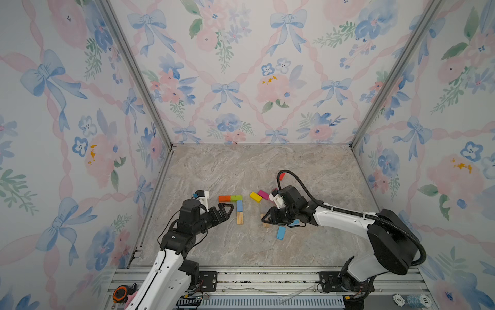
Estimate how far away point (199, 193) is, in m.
0.733
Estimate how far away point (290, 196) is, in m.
0.700
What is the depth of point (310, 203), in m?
0.674
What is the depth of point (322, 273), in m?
0.776
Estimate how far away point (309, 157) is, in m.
1.174
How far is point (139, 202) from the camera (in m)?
0.951
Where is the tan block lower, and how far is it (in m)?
(239, 215), 0.923 m
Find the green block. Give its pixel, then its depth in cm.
(233, 198), 98.2 cm
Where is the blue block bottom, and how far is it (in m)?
(282, 231), 0.884 m
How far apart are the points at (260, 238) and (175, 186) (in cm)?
52.6
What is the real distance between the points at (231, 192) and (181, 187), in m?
0.273
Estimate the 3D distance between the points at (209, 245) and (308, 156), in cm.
75.8
